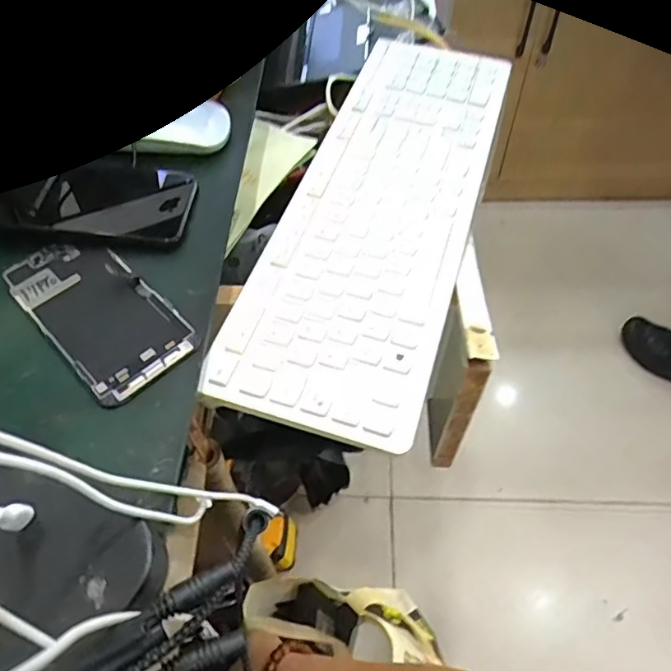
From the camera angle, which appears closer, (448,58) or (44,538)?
(44,538)

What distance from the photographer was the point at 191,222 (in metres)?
0.393

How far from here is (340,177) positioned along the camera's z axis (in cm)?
44.0

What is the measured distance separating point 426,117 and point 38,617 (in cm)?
45.5

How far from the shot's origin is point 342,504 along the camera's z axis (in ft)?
3.447

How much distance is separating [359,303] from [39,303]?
20.7 centimetres

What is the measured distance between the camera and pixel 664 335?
1217 millimetres

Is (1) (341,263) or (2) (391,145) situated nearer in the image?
(1) (341,263)

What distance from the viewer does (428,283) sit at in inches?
14.93

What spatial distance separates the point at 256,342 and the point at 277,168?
223 mm

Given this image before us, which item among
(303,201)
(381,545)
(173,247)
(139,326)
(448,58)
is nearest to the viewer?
(139,326)

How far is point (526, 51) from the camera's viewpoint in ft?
4.082

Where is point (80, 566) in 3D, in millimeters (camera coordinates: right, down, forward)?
(-109, 99, 237)

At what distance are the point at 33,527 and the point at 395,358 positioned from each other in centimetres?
20.9

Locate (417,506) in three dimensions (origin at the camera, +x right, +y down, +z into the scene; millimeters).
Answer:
(163, 340, 1101)

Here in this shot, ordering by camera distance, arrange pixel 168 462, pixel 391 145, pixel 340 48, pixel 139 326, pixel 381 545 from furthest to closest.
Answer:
pixel 381 545, pixel 340 48, pixel 391 145, pixel 139 326, pixel 168 462

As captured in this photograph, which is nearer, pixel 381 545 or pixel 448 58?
pixel 448 58

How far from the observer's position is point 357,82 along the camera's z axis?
0.517 meters

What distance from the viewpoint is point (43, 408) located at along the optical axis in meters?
0.309

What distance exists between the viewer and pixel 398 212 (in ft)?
1.373

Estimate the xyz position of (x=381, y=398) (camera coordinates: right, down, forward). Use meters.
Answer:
(0.027, 0.037, 0.327)

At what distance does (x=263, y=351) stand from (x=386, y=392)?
80 millimetres

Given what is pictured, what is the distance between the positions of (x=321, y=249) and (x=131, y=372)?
0.155 meters
